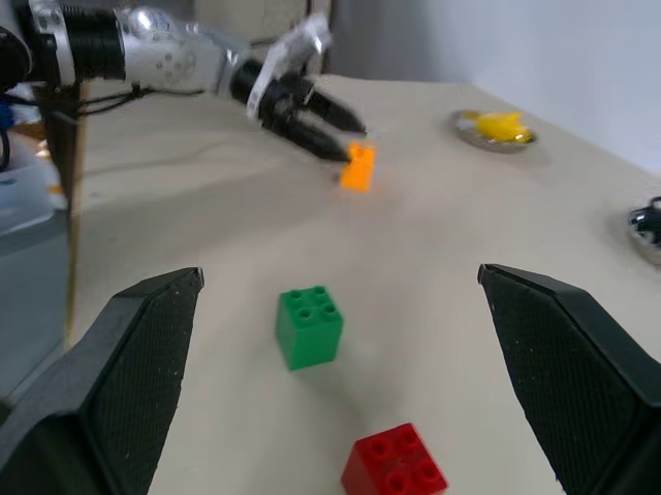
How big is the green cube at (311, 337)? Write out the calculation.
Physical size ≈ 4.9 cm
Edge pixels: (299, 289), (318, 364)
Size in the image = √((318 - 299)² + (364 - 289)²) = 77 px
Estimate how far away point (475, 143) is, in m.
0.618
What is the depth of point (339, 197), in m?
0.419
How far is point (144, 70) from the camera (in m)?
0.352
